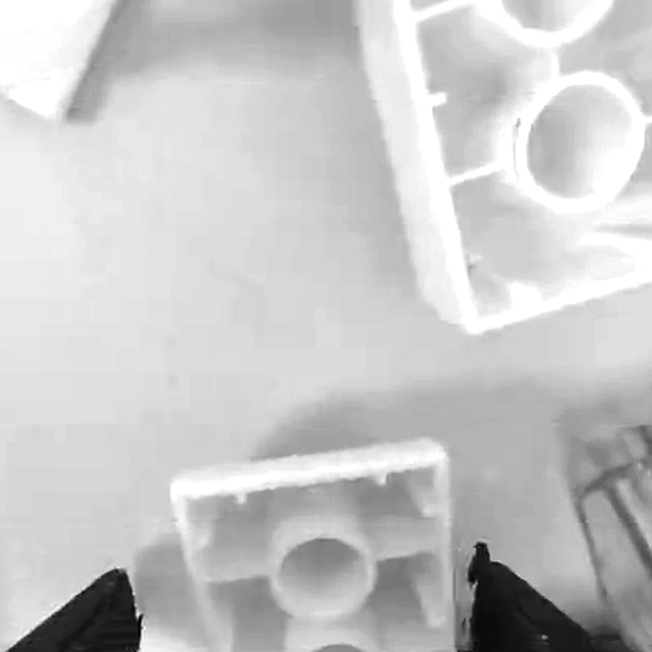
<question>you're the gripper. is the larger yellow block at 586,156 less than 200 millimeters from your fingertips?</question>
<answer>Yes</answer>
